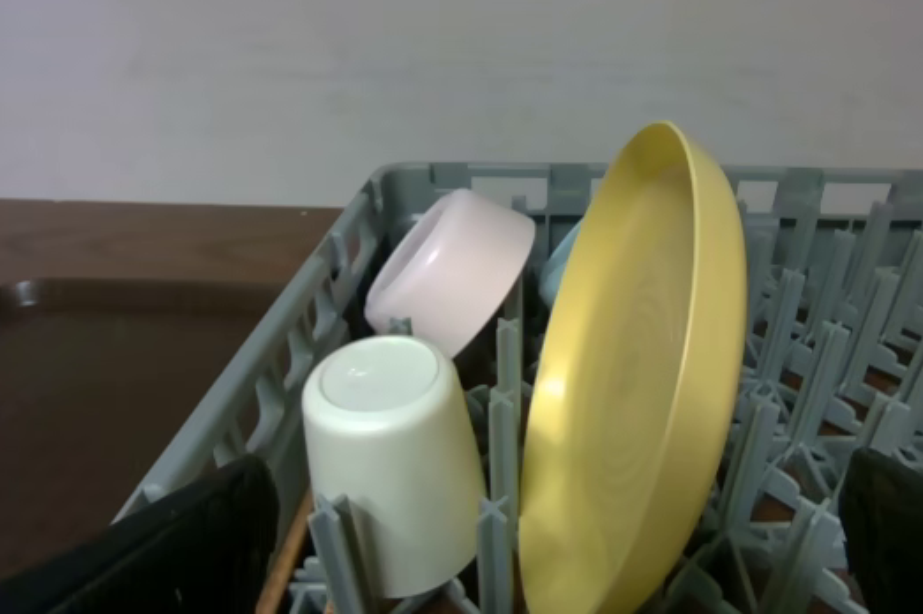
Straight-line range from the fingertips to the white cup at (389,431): 11.2 centimetres.
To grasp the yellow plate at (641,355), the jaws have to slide right.
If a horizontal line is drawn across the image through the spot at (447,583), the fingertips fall above it.
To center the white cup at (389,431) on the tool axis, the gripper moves 5.4 centimetres to the left and 5.1 centimetres down.
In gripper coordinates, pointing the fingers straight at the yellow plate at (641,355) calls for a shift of 3.9 centimetres to the right and 5.5 centimetres down.
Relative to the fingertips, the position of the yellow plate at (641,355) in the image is higher.
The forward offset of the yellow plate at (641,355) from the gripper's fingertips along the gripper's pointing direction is 14.0 centimetres.
